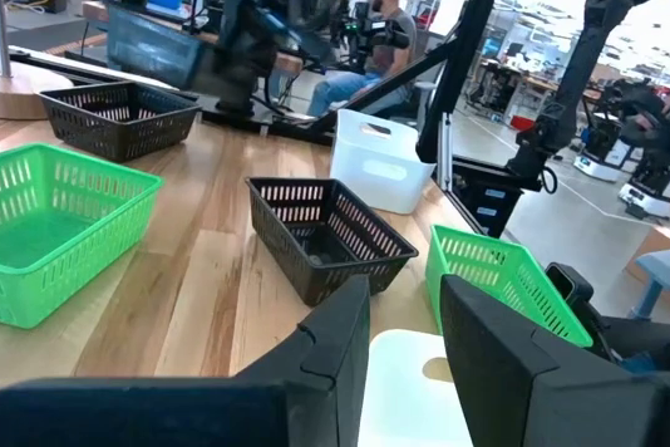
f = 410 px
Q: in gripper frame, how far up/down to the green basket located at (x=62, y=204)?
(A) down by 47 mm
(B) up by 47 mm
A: A
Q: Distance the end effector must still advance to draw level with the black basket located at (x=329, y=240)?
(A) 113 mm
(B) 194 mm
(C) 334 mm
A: C
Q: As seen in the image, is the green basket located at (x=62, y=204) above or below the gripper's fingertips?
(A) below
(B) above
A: B
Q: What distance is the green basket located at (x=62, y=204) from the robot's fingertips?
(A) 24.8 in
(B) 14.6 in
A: B
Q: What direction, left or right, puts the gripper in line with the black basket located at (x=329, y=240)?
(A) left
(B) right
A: A
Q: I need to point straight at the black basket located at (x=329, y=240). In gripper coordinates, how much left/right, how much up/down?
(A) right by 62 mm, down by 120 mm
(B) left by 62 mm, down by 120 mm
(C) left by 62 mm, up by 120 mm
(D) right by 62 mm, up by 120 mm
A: B
